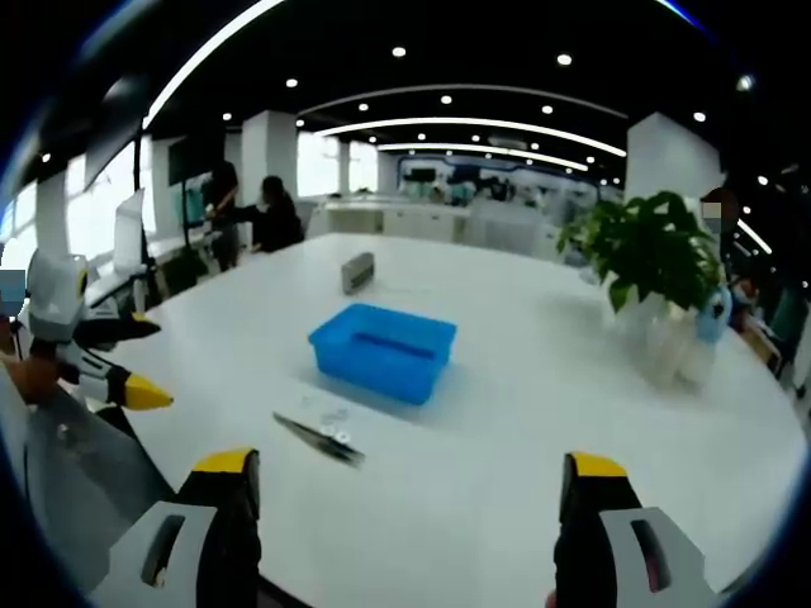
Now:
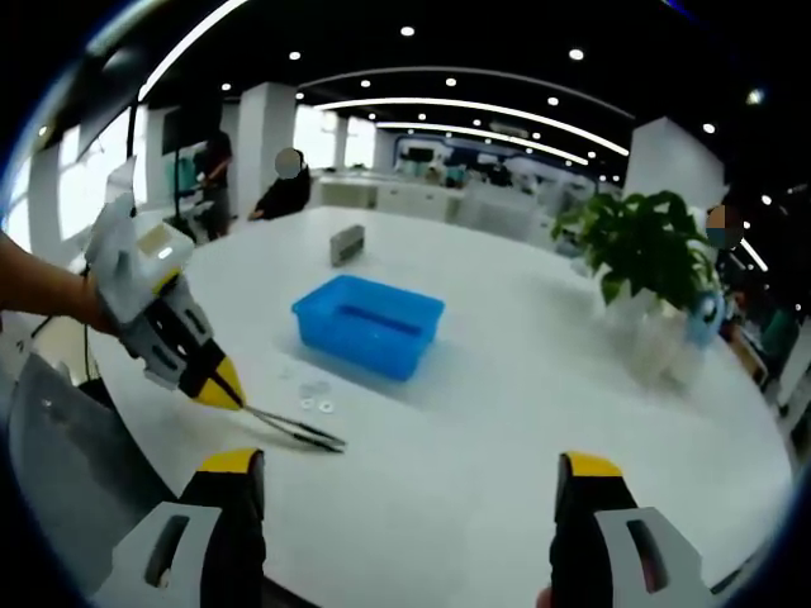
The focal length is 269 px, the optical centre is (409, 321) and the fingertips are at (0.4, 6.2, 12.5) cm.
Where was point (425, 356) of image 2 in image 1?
[440, 379]
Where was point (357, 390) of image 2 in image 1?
[375, 415]
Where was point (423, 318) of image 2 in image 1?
[437, 342]
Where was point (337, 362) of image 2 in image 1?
[354, 389]
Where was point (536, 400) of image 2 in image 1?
[548, 413]
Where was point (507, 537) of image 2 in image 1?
[518, 545]
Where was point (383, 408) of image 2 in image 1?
[399, 431]
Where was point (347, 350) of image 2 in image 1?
[364, 377]
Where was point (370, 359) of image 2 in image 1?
[386, 384]
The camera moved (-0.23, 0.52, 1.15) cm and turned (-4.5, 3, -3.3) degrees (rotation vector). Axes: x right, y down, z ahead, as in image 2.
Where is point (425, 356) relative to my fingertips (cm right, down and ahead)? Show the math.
In image 1: (440, 379)
Lens distortion: small
With the camera's turn undone = (440, 379) rotated by (4.5, -3, 3.3) degrees = (423, 358)
Shift in x = 423 - 425 = -2 px, too small to triangulate
Depth by eye ≈ 35.1 cm
Right of the camera = (x - centre x) * depth / focal length = (425 - 409) * 35.1 / 269 = 2.1 cm
Down from the camera = (y - centre y) * depth / focal length = (356 - 321) * 35.1 / 269 = 4.6 cm
Offset = (right, down, depth) - fingertips = (2.1, 4.6, 35.1) - (0.4, 6.2, 12.5) = (1.7, -1.6, 22.6) cm
Between the fingers? no
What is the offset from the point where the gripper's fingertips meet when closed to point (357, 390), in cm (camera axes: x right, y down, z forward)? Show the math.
In image 1: (375, 415)
Lens distortion: small
With the camera's turn undone = (375, 415) rotated by (4.5, -3, 3.3) degrees = (357, 390)
Shift in x = 357 - 357 = 0 px, too small to triangulate
Depth by eye ≈ 28.7 cm
Right of the camera ≈ -5.7 cm
Down from the camera ≈ 7.6 cm
Offset = (right, down, depth) - fingertips = (-5.7, 7.6, 28.7) - (0.4, 6.2, 12.5) = (-6.1, 1.4, 16.2) cm
Between the fingers? no
